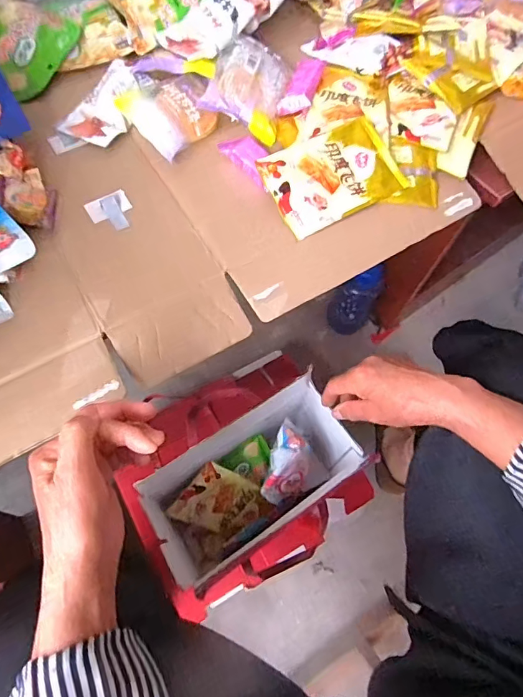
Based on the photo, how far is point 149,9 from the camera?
574 mm

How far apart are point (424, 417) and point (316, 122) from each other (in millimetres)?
378

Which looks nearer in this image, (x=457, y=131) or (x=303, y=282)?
(x=303, y=282)

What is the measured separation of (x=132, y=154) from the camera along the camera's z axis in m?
0.535

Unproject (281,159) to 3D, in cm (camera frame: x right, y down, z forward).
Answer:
(2.3, -21.7, 51.1)

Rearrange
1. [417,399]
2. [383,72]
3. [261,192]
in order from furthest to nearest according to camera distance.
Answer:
[383,72], [261,192], [417,399]

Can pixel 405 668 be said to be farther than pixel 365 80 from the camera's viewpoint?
No

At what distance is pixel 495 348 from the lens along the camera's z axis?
1.526 feet

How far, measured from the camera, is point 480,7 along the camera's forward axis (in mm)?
626

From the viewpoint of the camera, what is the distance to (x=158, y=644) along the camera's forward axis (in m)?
0.418

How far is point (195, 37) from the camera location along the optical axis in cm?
55.8

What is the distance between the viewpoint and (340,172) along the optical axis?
1.703ft

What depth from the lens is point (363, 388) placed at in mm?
442

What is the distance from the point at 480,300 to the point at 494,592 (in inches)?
30.63

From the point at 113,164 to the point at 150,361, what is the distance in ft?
0.821

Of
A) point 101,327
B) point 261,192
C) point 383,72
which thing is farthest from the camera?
point 383,72

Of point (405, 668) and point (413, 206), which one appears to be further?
point (413, 206)

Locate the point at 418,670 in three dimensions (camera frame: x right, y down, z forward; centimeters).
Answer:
(15.5, 31.7, 43.9)

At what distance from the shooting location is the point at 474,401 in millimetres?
385

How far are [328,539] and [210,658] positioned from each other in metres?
0.431

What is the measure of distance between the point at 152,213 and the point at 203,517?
42.6 cm

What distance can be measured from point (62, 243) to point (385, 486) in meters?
0.700

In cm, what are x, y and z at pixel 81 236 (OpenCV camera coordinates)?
(-19.7, -12.3, 48.8)
